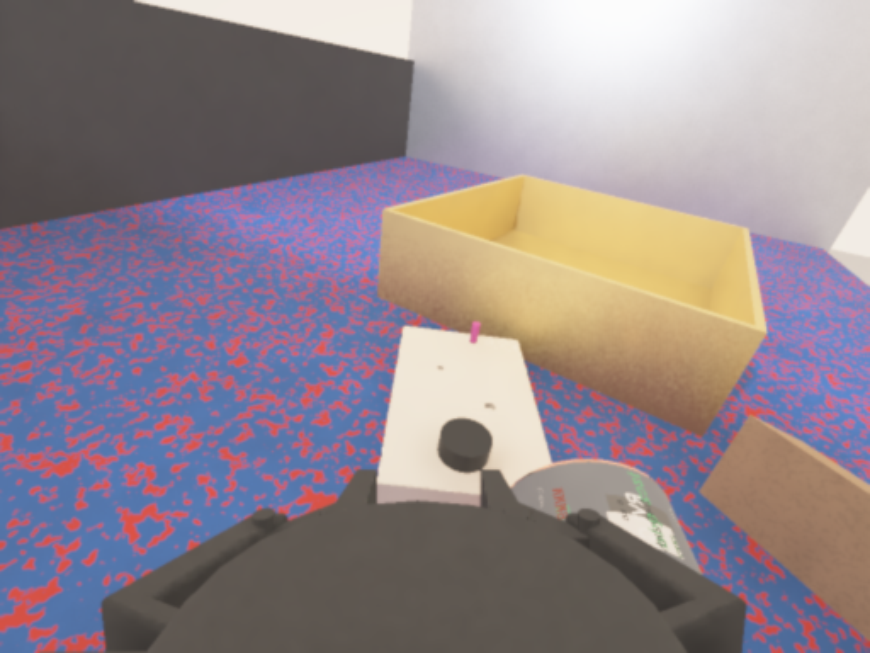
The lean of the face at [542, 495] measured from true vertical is 46 deg.
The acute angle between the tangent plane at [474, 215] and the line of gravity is 0 deg.
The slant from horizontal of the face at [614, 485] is 1 deg.
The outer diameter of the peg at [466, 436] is 0.029 meters.
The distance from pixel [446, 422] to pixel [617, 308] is 0.157 meters.
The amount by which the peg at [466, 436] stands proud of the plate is 0.012 meters.
